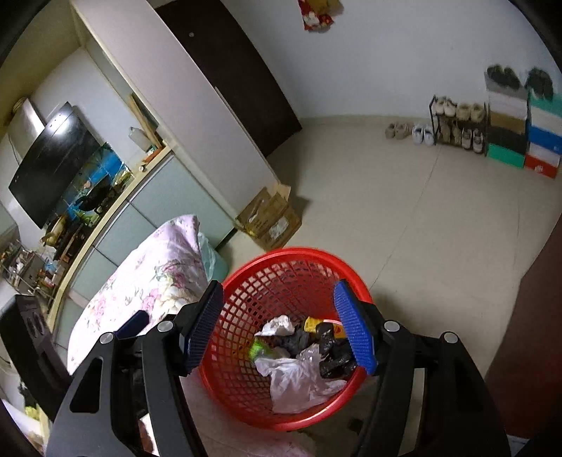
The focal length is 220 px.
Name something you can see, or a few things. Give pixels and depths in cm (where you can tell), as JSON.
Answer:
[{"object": "clear plastic bag", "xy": [295, 380]}, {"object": "pink floral cloth", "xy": [158, 274], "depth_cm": 34.9}, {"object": "open cardboard box", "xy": [270, 218], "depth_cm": 112.2}, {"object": "black bag", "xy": [327, 345], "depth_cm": 21.7}, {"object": "red mesh basket", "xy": [292, 251]}]

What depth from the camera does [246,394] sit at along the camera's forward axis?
0.654 ft

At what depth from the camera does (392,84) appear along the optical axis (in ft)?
3.890

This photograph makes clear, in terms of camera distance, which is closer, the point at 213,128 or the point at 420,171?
the point at 213,128

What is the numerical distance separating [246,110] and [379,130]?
1.246 meters

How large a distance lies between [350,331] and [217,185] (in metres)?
1.068

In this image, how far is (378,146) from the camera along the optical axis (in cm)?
138.3

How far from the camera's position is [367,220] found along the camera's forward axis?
1.054 metres

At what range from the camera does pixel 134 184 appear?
1.003m

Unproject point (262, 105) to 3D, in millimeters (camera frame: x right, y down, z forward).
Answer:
(-172, -1265, 1934)

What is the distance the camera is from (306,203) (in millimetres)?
1374

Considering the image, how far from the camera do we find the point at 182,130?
0.854 m

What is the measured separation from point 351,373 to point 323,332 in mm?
63

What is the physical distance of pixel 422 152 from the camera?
113.4 cm

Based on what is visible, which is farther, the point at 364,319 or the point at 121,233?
the point at 121,233

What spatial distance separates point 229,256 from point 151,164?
76.4 centimetres

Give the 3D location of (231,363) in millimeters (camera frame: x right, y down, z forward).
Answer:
(-62, 172, 237)

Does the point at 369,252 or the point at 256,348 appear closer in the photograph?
the point at 256,348
